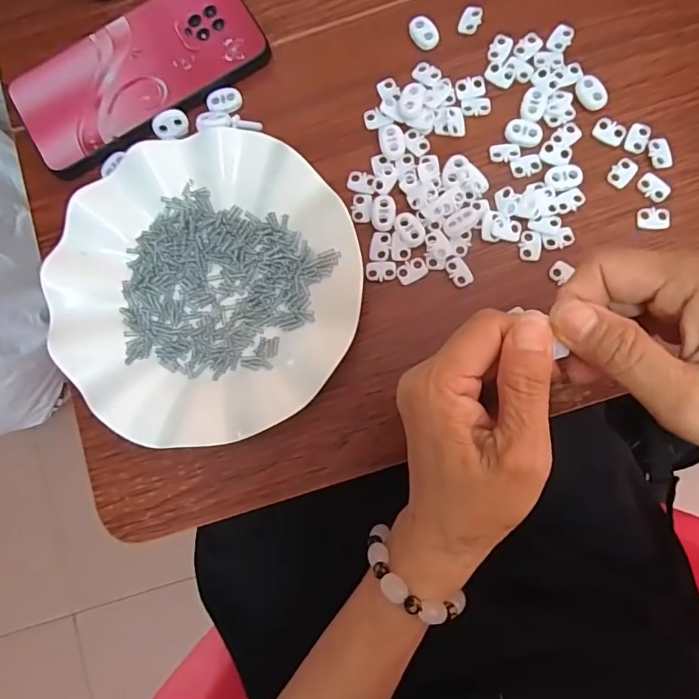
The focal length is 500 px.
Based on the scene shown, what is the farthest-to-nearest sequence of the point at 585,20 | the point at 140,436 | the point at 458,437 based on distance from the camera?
the point at 585,20 > the point at 140,436 > the point at 458,437

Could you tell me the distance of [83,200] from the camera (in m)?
0.314

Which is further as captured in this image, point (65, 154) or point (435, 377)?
point (65, 154)

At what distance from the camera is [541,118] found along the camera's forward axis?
1.034 ft

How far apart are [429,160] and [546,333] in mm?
164

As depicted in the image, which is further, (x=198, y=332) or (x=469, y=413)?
(x=198, y=332)

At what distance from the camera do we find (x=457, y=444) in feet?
0.673

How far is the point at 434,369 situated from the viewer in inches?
8.34

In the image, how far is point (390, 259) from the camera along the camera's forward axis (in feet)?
1.024

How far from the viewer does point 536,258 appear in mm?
305

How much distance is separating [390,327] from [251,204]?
117 mm

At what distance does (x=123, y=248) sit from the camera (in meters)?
0.319

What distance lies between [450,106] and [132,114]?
207mm

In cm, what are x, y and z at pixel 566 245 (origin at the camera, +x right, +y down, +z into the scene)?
(13.3, -6.3, 30.4)

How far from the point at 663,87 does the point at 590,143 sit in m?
0.063

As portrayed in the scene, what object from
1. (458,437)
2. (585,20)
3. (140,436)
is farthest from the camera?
(585,20)

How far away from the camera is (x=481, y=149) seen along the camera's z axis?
1.040 feet

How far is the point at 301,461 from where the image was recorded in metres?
0.300

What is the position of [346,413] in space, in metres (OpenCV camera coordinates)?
(-0.002, 0.039, 0.302)

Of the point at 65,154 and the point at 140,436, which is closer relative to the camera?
the point at 140,436

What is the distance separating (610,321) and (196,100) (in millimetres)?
291

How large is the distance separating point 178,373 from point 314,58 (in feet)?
0.745

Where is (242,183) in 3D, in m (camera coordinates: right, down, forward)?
(-0.066, -0.104, 0.318)
